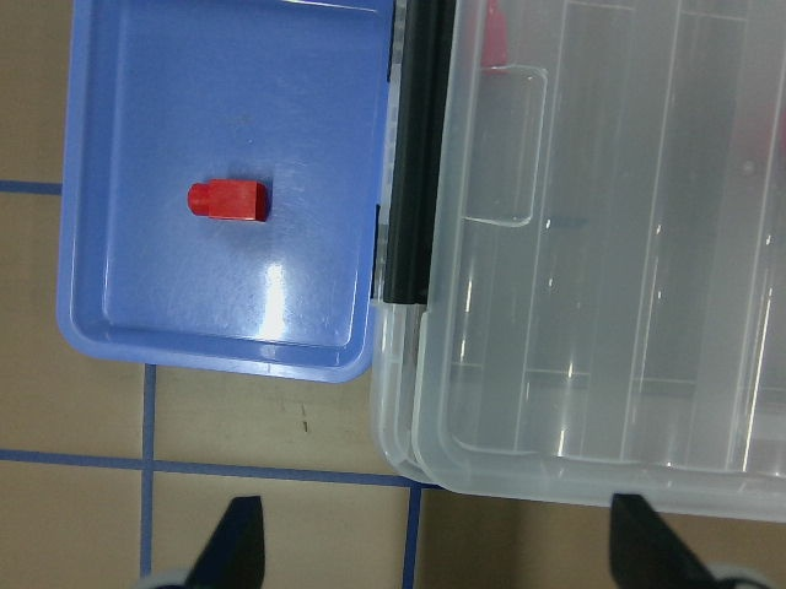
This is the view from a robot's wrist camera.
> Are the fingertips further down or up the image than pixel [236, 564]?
In the image, the fingertips appear further up.
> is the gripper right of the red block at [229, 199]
Yes.
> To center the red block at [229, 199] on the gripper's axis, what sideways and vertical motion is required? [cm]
Move the gripper 14.7 cm left and 10.4 cm up.
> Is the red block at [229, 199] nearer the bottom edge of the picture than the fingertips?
No.
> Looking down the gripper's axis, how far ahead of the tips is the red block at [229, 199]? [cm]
30.9 cm more.
